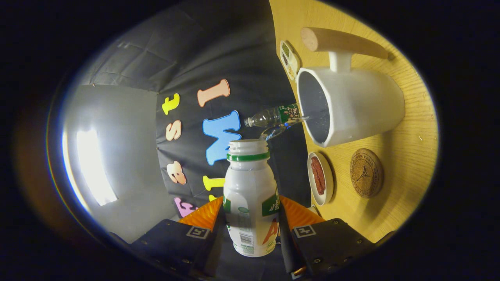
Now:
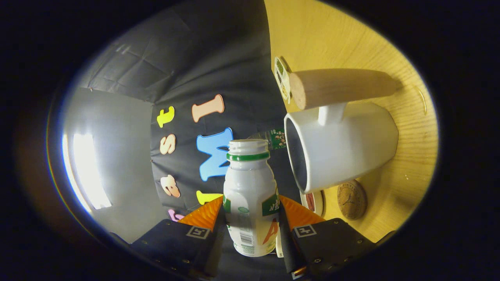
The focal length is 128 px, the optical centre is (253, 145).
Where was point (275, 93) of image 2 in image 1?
[280, 75]
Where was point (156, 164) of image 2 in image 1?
[162, 152]
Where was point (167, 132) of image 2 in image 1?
[173, 118]
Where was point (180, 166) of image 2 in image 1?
[186, 151]
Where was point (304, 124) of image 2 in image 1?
[319, 71]
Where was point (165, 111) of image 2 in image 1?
[170, 98]
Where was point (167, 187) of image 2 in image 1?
[173, 174]
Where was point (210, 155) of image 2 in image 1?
[216, 138]
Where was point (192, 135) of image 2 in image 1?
[198, 120]
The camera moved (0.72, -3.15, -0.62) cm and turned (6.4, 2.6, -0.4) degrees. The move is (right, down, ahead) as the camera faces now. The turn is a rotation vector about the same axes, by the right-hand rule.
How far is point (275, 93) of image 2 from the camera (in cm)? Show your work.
Same point in image 1: (280, 75)
Lens distortion: too large to triangulate
Depth by eye ≈ 74.0 cm
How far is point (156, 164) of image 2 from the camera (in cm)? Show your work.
Same point in image 1: (162, 152)
Lens distortion: too large to triangulate
Depth by eye ≈ 92.4 cm
